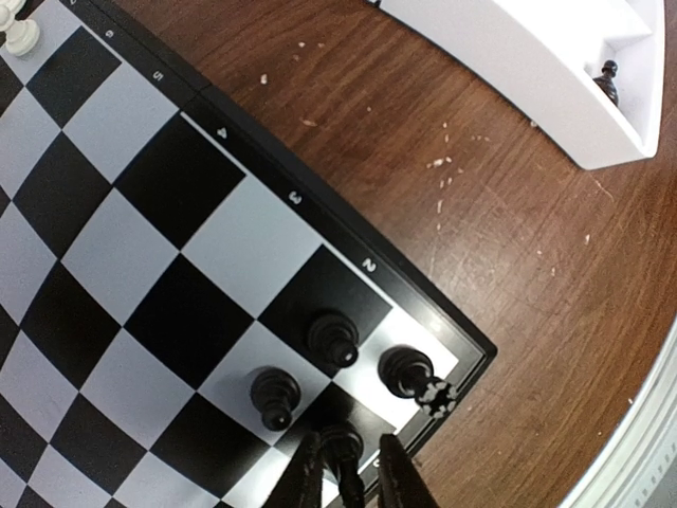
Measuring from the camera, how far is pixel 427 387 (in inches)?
3.71

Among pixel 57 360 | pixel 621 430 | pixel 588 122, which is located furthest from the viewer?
pixel 621 430

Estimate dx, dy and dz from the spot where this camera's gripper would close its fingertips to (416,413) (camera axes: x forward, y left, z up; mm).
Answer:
(26, -23, 0)

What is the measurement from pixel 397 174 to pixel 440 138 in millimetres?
26

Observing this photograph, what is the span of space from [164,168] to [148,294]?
0.130ft

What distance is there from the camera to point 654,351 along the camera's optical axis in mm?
174

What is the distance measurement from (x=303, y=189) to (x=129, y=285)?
0.207 feet

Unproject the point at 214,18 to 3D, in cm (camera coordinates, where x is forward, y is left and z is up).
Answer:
(11.4, 5.4, 10.0)

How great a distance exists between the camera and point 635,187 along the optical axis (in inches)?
6.46

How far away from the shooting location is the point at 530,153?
0.476ft

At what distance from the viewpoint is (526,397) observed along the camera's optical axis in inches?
5.87

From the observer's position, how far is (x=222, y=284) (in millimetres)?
104

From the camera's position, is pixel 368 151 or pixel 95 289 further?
pixel 368 151

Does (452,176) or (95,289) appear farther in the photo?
(452,176)

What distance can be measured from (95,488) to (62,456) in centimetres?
1.7

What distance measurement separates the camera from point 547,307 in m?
0.149

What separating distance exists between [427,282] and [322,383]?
0.161ft

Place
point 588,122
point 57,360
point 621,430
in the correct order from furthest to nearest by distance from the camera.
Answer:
point 621,430 > point 588,122 > point 57,360

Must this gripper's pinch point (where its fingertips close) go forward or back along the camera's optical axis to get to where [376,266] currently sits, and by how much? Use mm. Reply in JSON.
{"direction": "forward", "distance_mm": 21}

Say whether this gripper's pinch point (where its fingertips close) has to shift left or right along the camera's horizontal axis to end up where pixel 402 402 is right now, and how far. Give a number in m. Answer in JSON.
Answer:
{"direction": "right", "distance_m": 0.018}

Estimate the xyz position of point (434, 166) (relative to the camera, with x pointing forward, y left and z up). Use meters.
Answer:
(0.135, -0.034, 0.039)

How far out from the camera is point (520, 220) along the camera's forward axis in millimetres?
144

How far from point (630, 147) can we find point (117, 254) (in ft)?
0.657

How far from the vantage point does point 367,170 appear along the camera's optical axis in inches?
5.09

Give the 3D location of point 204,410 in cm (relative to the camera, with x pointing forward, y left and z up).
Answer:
(10.3, 4.7, -4.7)

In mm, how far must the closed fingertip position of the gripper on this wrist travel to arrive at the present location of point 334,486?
34

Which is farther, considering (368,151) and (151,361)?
(368,151)
